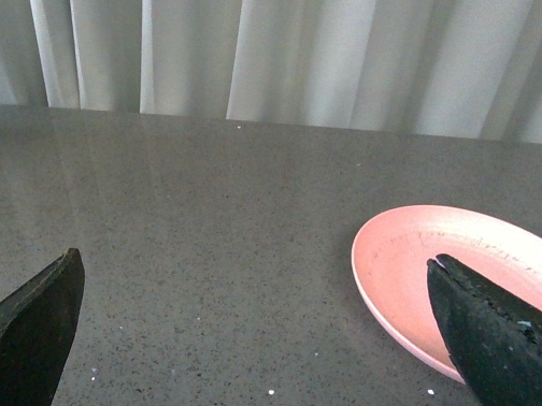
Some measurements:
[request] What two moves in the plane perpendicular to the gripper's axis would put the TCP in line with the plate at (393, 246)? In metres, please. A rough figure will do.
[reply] It's 0.18 metres right and 0.22 metres down in the gripper's frame.
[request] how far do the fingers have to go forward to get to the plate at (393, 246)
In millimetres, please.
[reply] 278 millimetres more.
